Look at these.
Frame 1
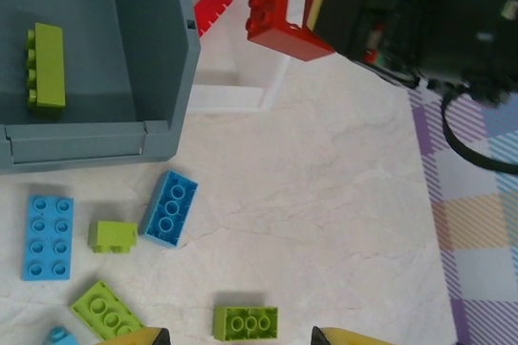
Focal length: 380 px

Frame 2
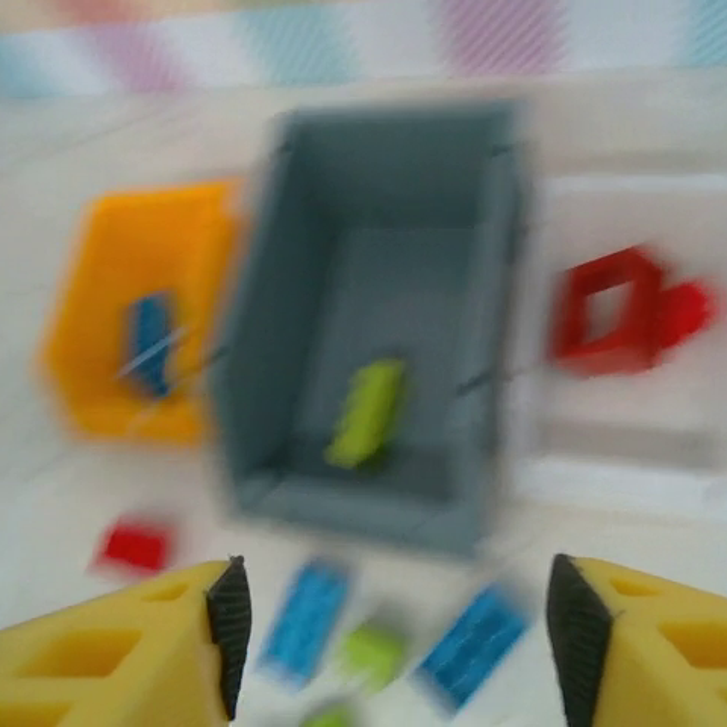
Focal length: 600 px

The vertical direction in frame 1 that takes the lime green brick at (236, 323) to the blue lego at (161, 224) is up.
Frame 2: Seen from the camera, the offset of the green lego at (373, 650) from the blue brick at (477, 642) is 2.2 inches left, 0.2 inches down and 0.1 inches forward.
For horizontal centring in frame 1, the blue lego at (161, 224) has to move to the right.
